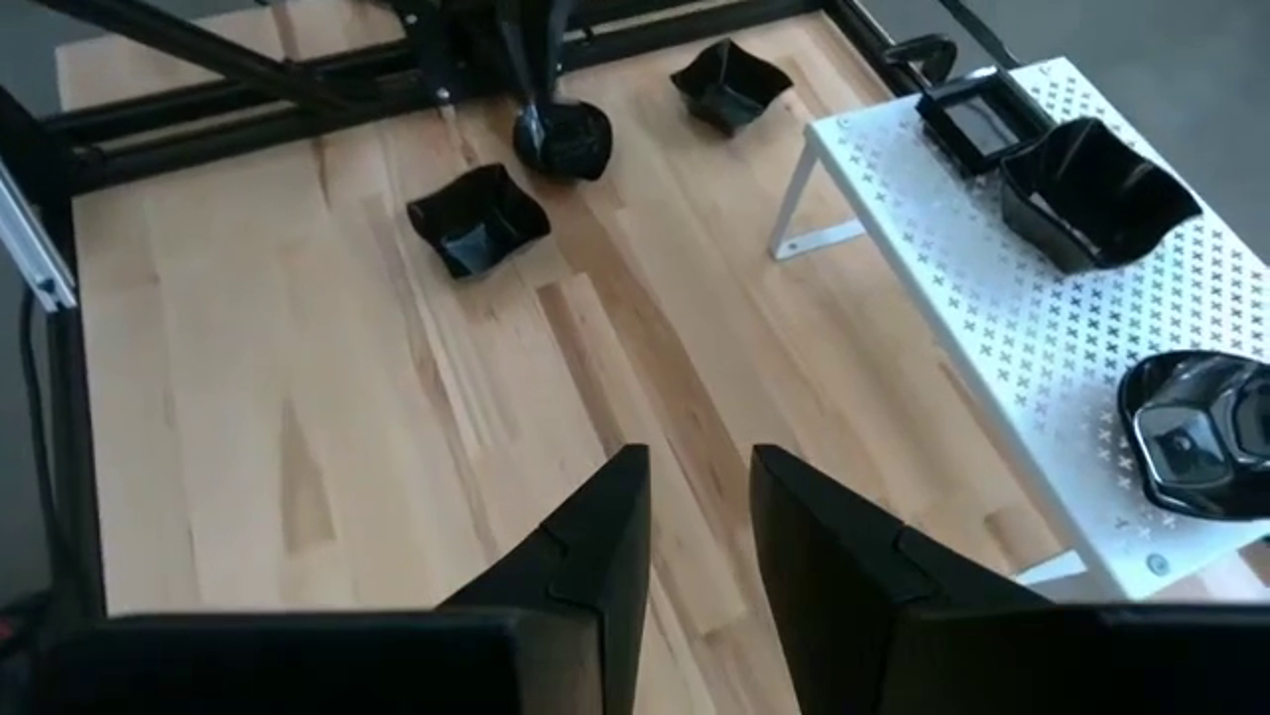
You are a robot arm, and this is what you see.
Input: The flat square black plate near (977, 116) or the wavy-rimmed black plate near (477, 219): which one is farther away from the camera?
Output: The wavy-rimmed black plate.
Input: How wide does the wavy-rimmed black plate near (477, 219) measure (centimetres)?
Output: 8.4 centimetres.
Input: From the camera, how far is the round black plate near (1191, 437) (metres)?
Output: 0.309 metres.
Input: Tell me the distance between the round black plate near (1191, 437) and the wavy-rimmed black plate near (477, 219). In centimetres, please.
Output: 46.8 centimetres.
